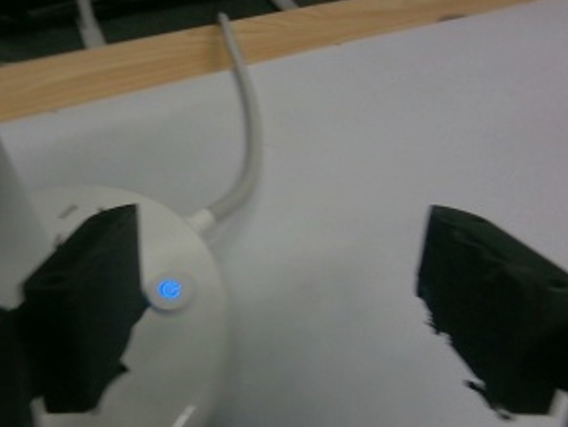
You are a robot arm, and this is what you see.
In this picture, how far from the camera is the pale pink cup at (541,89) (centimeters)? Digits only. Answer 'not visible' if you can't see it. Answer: not visible
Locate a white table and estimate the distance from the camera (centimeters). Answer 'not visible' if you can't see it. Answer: (376,160), 24.2 centimetres
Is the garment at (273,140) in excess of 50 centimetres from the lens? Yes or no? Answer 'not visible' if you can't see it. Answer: not visible
